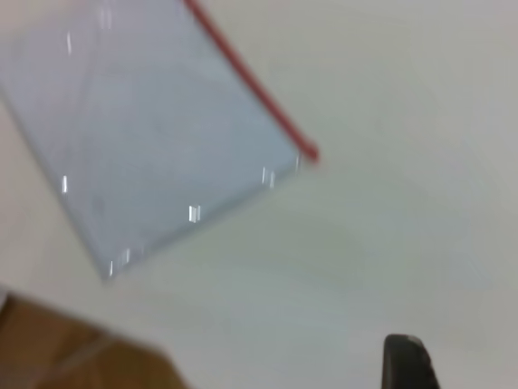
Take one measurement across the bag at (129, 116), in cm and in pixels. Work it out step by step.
True size ~ 23.3 cm
Edges: (41, 167), (236, 56)
Apparent size = sqrt((236 - 41)**2 + (167 - 56)**2) = 224 px
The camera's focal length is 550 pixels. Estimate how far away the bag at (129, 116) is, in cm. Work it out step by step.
Depth = focal length * true size / apparent size = 550 * 23.3 / 224 = 57.2 cm
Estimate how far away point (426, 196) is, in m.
0.539
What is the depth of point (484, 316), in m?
0.487
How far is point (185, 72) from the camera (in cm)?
59.5
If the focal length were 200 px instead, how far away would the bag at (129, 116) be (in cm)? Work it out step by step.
Depth = focal length * true size / apparent size = 200 * 23.3 / 224 = 20.8 cm
